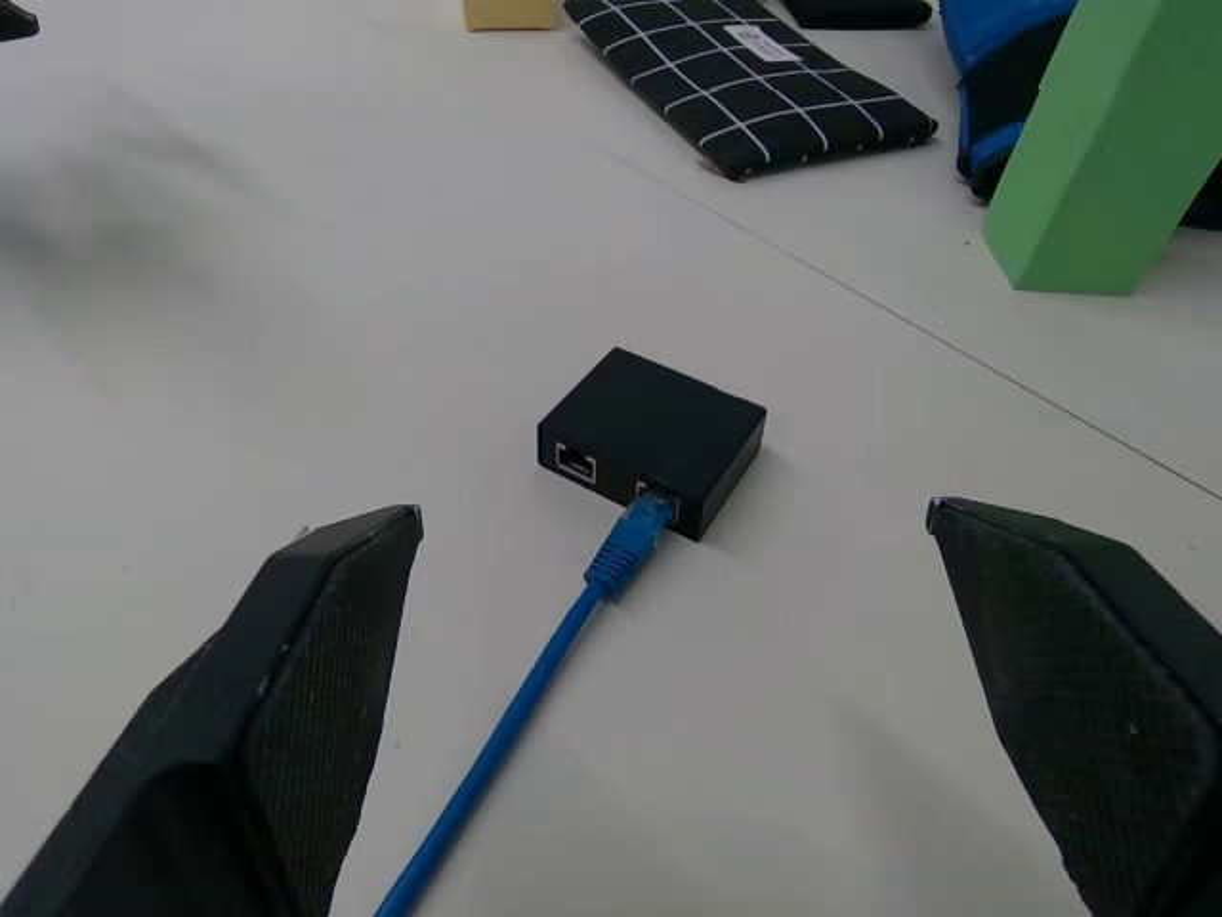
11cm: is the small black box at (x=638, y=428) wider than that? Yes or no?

No.

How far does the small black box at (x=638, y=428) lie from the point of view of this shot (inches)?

About 8.6in.

